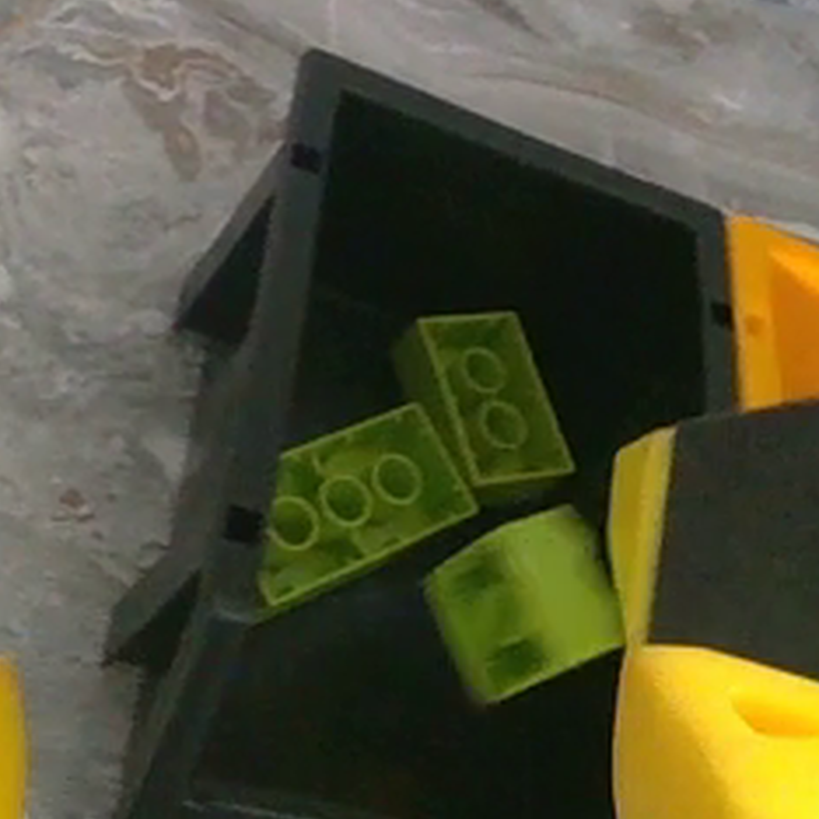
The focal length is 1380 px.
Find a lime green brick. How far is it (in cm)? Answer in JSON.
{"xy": [372, 488], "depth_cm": 33.4}
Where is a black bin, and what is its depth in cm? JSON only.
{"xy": [421, 796], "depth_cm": 31.9}
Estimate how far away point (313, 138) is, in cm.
31.2
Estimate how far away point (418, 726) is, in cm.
32.8
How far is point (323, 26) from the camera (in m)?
0.45
